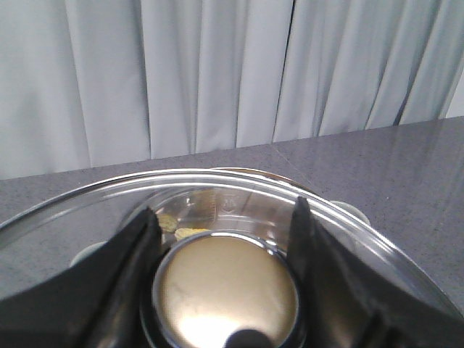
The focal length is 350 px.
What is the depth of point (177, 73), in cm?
65.4
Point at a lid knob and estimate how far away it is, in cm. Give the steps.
Position in the image: (227, 289)
Edges: (157, 292), (296, 292)
Apparent size = 296 - 157 = 139 px
Physical size ≈ 3.6 cm
Depth = focal length × physical size / apparent size = 350 × 3.6 / 139 = 9.1 cm
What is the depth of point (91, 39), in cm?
57.4
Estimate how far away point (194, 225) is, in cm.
20.5
